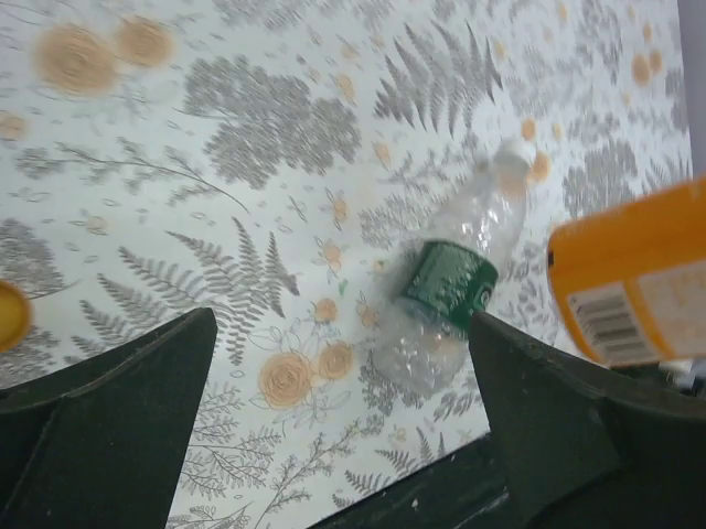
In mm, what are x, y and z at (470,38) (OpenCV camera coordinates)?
(116, -213, 395)

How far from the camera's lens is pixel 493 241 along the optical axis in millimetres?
380

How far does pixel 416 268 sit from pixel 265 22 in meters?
0.209

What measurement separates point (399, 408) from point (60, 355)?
24.6 cm

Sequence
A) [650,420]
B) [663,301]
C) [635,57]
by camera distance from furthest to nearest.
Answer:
[635,57]
[663,301]
[650,420]

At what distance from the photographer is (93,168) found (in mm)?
252

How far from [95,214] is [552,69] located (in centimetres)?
45.2

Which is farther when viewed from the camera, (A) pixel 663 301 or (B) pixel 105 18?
(B) pixel 105 18

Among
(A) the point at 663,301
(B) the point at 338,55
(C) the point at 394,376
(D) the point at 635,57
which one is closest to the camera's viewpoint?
(A) the point at 663,301

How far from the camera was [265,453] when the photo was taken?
302mm

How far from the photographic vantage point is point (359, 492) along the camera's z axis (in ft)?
1.112

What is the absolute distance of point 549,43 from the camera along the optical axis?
45.0 cm

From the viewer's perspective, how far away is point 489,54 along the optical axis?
406mm

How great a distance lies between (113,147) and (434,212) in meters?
0.247

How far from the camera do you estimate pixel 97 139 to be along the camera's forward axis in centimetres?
25.3

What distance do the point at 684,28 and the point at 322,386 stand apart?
71.1 centimetres

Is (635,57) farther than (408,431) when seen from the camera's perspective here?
Yes

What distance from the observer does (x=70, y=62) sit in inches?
9.69

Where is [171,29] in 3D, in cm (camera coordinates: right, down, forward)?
(-11.0, -15.2, 27.2)

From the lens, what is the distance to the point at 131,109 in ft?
0.858

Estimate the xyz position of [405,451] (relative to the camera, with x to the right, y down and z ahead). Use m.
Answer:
(0.051, 0.153, 0.360)

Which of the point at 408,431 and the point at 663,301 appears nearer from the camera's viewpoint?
the point at 663,301

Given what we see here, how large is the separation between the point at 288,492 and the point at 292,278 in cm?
15.5
